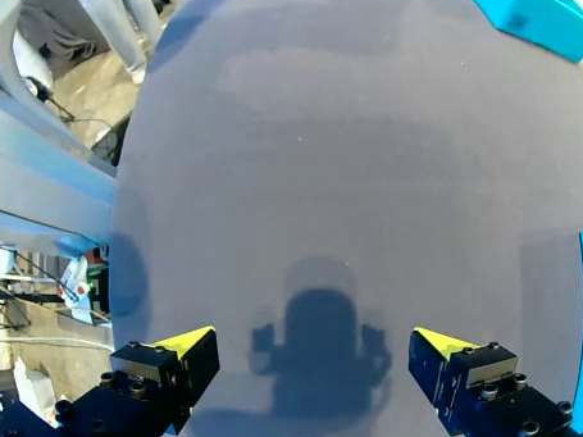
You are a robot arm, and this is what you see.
**which is deeper the point at (126, 403) or the point at (355, 415)**
The point at (355, 415).

**which is deeper the point at (103, 267) or the point at (156, 387)**
The point at (103, 267).

**which is deeper the point at (254, 396) or the point at (287, 26)**
The point at (287, 26).

**Give me the range from the camera to the point at (300, 317).**
9.7 inches.

